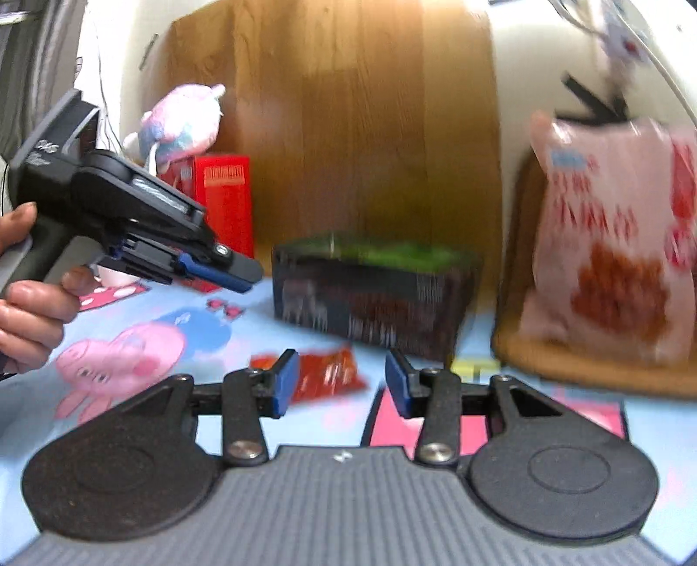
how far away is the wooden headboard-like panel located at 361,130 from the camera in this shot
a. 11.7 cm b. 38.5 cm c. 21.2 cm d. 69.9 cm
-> b. 38.5 cm
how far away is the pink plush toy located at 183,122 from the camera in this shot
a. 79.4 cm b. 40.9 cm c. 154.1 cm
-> b. 40.9 cm
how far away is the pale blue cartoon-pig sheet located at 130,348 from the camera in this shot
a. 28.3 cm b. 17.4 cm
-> a. 28.3 cm
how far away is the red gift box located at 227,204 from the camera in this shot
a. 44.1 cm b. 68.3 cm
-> a. 44.1 cm
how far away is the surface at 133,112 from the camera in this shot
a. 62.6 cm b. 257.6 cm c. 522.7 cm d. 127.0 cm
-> a. 62.6 cm
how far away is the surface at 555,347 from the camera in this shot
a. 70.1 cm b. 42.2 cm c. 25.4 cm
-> c. 25.4 cm
